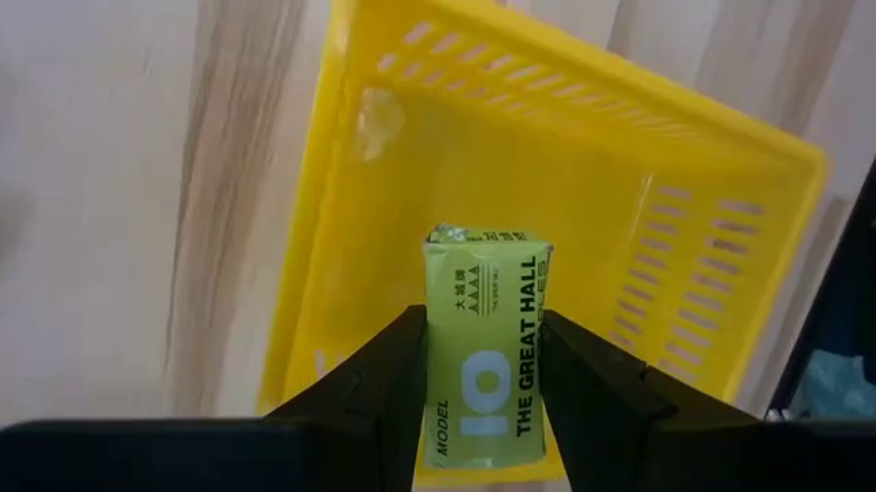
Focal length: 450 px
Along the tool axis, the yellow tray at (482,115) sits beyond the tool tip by 10 cm.
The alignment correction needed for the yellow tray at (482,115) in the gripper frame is 1 cm to the right and 5 cm up.
